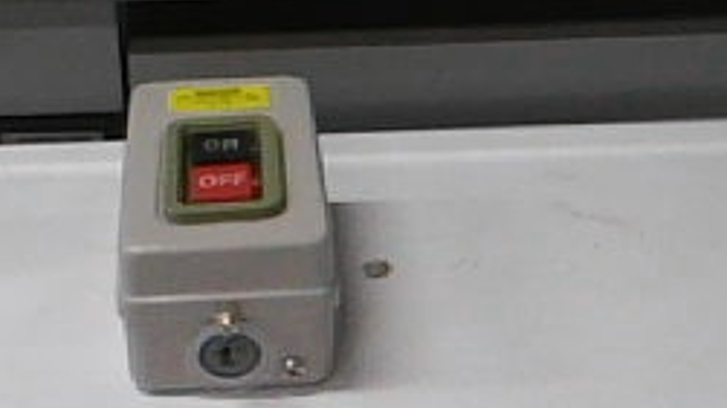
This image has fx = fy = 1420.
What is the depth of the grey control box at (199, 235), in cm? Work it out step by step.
Physical size ≈ 5.5 cm
Endpoints: (120, 238), (332, 231)
Apparent size = √((332 - 120)² + (238 - 231)²) = 212 px
Depth = focal length · physical size / apparent size = 1420 · 5.5 / 212 = 36.8 cm
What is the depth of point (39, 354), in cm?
41.5
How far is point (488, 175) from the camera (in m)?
0.485
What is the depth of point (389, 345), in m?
0.408
